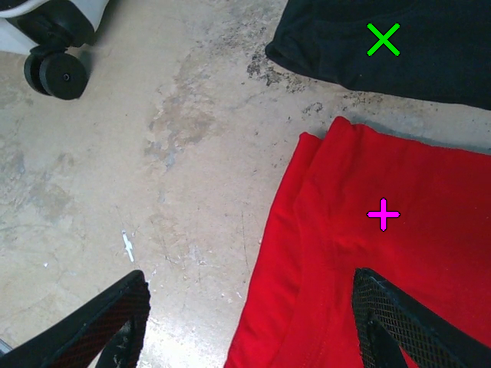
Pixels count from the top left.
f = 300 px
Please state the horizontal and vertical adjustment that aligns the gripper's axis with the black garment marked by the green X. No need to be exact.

Shift 5 inches right and 2 inches up.

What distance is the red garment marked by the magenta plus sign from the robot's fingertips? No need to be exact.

Something like 7 inches.

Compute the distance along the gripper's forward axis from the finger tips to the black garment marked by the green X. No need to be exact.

10 inches forward.

